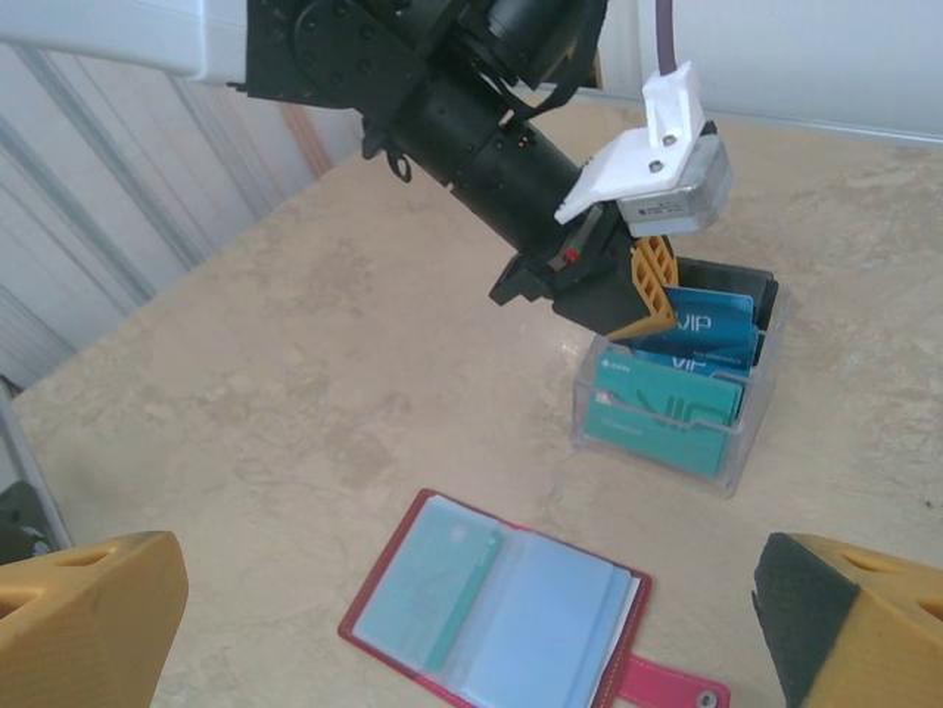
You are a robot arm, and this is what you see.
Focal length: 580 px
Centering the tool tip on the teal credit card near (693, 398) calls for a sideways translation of 13.1 centimetres to the right.
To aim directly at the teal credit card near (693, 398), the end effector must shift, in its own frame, down.
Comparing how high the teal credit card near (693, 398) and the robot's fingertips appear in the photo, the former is higher.
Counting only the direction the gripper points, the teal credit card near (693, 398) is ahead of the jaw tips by 22.8 centimetres.
